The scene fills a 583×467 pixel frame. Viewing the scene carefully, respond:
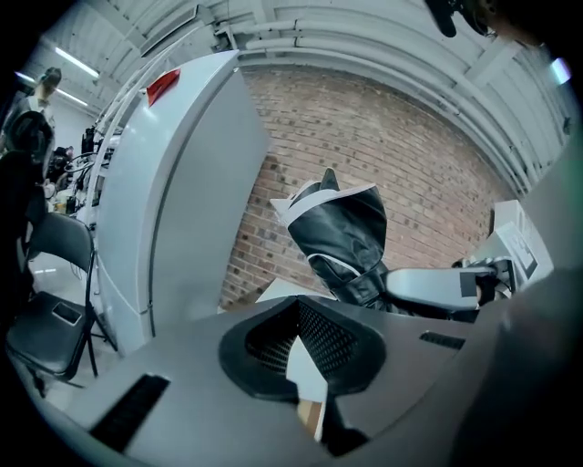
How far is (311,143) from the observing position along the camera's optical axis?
2.570 feet

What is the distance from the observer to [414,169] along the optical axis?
701mm

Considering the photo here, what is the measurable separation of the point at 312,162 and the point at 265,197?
1.172 feet

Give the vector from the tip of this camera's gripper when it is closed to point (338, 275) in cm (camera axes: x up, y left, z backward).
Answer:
(1.6, -3.1, -0.1)

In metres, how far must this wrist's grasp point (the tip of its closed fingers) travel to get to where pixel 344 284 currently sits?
0.037

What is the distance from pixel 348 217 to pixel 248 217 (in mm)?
778

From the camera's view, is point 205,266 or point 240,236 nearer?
point 205,266

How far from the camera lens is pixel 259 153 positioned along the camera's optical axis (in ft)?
2.186

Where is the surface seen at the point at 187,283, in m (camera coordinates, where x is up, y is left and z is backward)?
(-0.205, 0.417, -0.455)

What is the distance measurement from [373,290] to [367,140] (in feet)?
3.280

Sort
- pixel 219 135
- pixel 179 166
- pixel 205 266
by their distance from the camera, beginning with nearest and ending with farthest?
1. pixel 179 166
2. pixel 219 135
3. pixel 205 266

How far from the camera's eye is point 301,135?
2.594 feet

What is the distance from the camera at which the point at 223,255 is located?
2.259 ft

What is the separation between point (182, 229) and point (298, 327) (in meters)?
0.458

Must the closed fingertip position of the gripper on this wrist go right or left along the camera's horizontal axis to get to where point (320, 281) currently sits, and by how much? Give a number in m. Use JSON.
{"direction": "right", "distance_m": 0.156}

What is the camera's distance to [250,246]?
82.3cm

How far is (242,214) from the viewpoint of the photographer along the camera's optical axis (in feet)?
2.723

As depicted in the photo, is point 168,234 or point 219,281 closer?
point 168,234

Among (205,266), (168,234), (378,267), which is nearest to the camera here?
(378,267)

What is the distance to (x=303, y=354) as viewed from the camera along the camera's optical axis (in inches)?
12.46

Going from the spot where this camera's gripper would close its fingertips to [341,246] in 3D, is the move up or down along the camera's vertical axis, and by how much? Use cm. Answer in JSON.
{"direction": "up", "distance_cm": 4.0}

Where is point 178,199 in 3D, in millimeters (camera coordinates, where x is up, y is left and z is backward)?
(93, 326, -325)

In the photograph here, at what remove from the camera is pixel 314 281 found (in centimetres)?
77.9

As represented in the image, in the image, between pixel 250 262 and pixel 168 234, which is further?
pixel 250 262

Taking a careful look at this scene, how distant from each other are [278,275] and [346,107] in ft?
4.102

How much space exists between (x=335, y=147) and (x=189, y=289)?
3.542 ft

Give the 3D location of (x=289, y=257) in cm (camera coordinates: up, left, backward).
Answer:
(-15.2, 1.7, -79.7)
